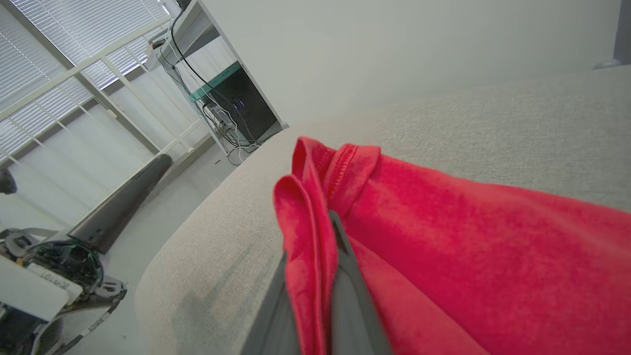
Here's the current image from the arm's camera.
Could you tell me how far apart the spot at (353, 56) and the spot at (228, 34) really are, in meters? 0.477
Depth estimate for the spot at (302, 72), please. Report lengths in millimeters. 806
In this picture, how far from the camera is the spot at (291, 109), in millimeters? 950
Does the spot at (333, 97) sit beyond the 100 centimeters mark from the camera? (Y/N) N
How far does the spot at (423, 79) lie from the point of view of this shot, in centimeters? 59.2
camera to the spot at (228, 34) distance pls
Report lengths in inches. 33.2
